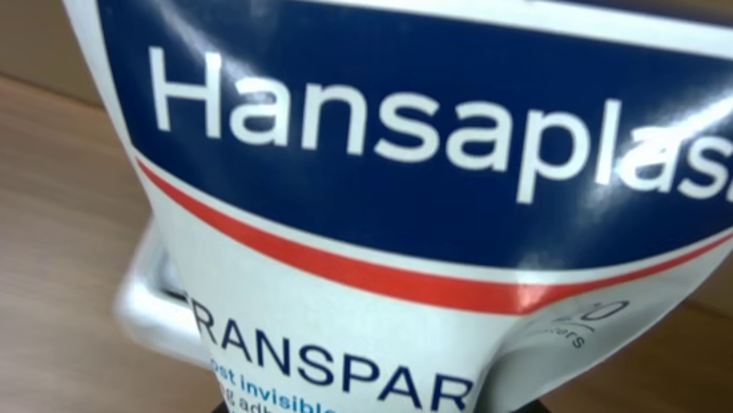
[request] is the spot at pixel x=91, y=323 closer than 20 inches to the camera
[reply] yes
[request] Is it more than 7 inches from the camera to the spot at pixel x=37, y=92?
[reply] yes
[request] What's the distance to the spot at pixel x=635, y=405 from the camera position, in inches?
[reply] Roughly 13.4 inches.
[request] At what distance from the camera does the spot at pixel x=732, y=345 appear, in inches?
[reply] Roughly 15.0 inches from the viewpoint.
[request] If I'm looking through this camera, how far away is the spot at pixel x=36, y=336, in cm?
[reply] About 30.5 centimeters.
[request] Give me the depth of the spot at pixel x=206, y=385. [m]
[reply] Roughly 0.306 meters.
